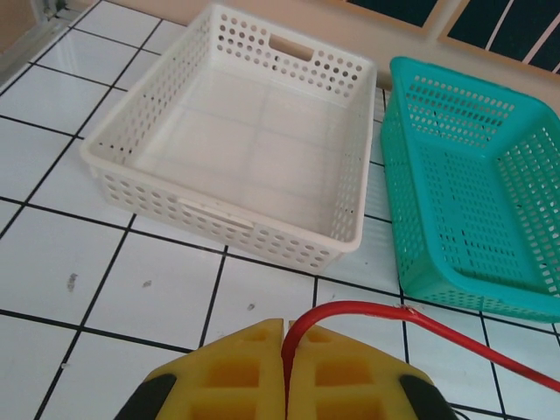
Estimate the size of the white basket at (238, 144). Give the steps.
Real size ≈ 25.2 cm
Edges: (130, 91), (367, 175)
Size in the image = √((367 − 130)² + (175 − 91)²) = 251 px
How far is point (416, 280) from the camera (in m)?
0.349
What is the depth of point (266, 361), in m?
0.069
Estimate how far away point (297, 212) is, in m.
0.407
